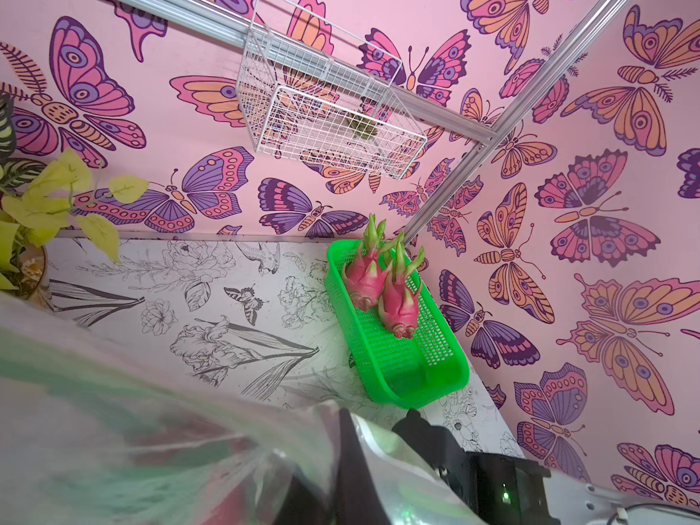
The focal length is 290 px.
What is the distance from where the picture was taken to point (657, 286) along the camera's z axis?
59.1 centimetres

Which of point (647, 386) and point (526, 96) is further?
point (526, 96)

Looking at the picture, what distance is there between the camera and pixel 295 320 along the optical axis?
0.633 m

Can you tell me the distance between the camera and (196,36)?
0.393 m

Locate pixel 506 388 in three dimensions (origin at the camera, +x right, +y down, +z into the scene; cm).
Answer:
(41.2, 31.4, 81.4)

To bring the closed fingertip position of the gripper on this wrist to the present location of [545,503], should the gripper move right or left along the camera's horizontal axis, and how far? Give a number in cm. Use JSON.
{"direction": "right", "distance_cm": 19.1}

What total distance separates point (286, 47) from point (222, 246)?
401 mm

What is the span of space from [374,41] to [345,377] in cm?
59.2

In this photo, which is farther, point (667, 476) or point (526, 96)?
point (526, 96)

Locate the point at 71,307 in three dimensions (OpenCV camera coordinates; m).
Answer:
(-0.438, 0.067, 0.437)

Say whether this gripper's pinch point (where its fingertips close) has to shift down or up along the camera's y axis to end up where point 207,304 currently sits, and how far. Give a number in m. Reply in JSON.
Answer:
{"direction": "down", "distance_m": 0.026}

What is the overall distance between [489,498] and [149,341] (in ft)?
1.651

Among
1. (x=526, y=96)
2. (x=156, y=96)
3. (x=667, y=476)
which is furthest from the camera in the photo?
(x=526, y=96)

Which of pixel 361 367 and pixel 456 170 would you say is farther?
pixel 456 170

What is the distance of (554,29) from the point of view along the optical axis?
0.642 meters

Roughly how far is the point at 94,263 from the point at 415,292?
656 mm

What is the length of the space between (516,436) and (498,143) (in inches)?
28.37

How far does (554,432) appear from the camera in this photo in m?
0.733

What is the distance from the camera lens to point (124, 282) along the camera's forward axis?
19.57 inches

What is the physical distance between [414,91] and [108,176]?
23.63 inches

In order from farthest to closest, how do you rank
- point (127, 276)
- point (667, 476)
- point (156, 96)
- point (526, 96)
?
point (526, 96), point (667, 476), point (127, 276), point (156, 96)

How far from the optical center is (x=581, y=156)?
2.207 ft

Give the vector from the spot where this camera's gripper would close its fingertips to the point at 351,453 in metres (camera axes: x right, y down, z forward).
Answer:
(0.006, -0.005, -0.023)

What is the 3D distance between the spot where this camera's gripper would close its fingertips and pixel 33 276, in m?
0.444

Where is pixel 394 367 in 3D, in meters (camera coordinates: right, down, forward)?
(0.099, 0.226, 0.691)

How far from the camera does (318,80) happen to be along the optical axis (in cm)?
51.2

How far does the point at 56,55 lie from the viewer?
344 millimetres
